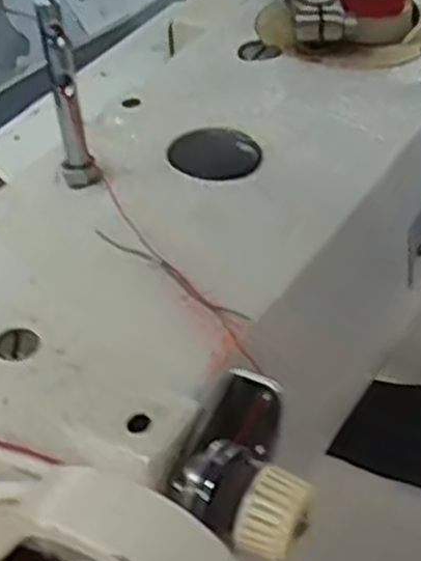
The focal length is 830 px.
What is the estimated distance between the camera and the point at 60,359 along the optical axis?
143 mm

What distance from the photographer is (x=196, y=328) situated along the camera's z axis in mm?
152

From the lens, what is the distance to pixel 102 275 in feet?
0.52

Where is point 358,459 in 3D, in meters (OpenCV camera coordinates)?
(0.070, 0.086, 0.386)

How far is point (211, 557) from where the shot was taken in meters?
0.12

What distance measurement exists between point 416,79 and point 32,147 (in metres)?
0.46

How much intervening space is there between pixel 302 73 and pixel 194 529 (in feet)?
0.45

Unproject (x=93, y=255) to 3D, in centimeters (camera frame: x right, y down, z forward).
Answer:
(-2.2, -0.4, 16.2)

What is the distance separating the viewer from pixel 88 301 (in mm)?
154

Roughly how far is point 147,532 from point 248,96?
0.463 feet

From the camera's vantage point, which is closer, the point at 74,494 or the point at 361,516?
the point at 74,494

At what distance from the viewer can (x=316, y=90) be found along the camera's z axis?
0.22m

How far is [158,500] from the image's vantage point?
12.4cm

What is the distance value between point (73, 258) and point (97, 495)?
0.174 ft

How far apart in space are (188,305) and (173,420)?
0.03 metres

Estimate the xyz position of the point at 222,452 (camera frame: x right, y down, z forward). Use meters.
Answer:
(0.002, 0.028, 0.135)

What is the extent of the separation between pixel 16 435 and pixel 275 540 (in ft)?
0.14

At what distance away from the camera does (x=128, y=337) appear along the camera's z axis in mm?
148

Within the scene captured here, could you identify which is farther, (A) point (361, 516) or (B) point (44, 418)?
(A) point (361, 516)

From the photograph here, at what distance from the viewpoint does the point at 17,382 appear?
139 millimetres
